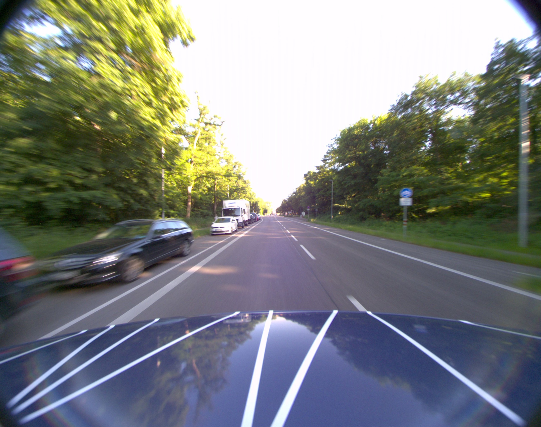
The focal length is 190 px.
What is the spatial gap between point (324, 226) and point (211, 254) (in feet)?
63.6

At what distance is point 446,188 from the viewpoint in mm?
16959

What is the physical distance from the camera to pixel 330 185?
4447 cm

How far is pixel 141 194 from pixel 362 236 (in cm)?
1565

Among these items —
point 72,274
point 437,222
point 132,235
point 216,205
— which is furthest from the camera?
point 216,205

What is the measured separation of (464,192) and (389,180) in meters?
5.87

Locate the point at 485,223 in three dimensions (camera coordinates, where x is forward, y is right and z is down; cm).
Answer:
(1321, 1488, 56)

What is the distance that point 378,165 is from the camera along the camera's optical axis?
27.2 m

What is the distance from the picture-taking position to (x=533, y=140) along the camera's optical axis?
14.0 meters

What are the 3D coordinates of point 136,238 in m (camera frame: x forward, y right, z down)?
(6.24, -4.45, 0.75)

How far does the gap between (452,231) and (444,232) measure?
59cm

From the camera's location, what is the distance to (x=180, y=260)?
7.02 metres

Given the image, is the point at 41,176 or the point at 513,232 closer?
the point at 41,176

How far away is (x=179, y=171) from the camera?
1951 cm

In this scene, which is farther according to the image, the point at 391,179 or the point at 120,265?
the point at 391,179

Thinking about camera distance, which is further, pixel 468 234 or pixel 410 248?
pixel 468 234

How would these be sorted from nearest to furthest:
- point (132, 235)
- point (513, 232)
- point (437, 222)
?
1. point (132, 235)
2. point (513, 232)
3. point (437, 222)

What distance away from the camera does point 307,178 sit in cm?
7719

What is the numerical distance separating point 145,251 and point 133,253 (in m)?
0.40

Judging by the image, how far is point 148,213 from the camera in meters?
16.5

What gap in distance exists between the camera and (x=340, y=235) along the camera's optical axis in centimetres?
1475

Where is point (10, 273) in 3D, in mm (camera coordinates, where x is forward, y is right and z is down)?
(2397, -3291, 728)

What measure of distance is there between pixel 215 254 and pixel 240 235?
7.02 m
